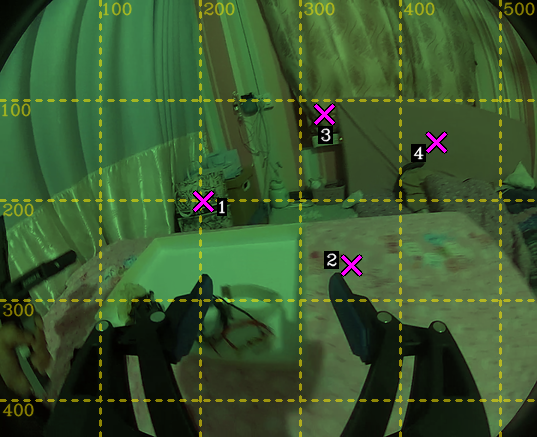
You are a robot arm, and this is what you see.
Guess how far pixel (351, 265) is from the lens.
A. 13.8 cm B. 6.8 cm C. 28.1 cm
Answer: C
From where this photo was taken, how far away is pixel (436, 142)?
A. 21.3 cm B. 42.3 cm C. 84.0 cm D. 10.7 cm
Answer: C
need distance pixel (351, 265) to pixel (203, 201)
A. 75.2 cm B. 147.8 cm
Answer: A
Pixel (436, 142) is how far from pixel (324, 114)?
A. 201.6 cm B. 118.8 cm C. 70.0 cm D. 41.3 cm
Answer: C
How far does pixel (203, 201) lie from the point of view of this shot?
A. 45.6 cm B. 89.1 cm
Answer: B
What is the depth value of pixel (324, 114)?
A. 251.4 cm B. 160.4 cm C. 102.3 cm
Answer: C
